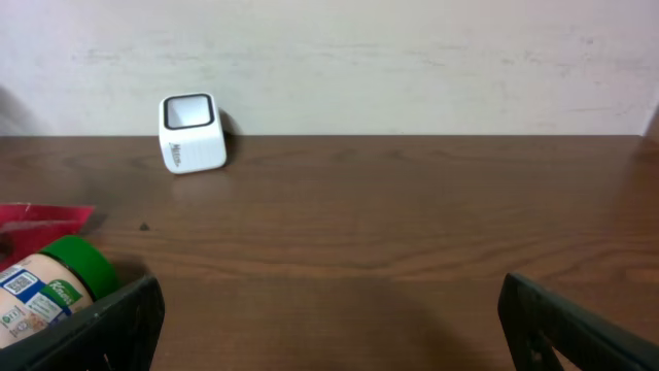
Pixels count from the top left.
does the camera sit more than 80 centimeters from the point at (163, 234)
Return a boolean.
False
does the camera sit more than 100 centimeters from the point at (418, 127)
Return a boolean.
False
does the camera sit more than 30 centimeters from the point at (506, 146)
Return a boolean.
True
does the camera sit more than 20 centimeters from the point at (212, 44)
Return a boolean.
True
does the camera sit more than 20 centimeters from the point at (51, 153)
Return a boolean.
True
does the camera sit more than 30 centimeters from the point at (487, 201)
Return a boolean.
True
